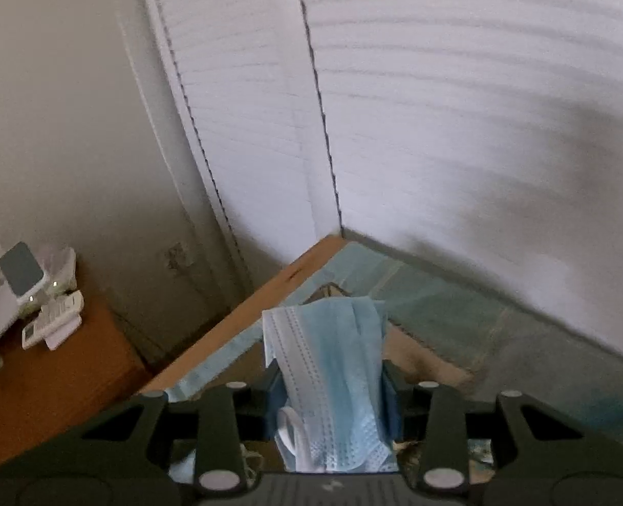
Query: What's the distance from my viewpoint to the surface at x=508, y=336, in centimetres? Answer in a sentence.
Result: From the lens, the surface at x=508, y=336 is about 29.1 centimetres away.
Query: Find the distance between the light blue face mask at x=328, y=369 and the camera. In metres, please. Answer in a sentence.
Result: The range from the camera to the light blue face mask at x=328, y=369 is 0.128 metres.
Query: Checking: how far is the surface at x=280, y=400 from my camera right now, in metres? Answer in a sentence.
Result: The estimated depth of the surface at x=280, y=400 from the camera is 0.118 metres.
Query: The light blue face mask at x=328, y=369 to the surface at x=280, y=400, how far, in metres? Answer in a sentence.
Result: From the light blue face mask at x=328, y=369 to the surface at x=280, y=400 it is 0.020 metres.
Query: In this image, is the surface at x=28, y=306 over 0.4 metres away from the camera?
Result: Yes
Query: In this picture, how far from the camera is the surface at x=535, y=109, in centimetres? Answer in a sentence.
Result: The range from the camera to the surface at x=535, y=109 is 22.8 centimetres.
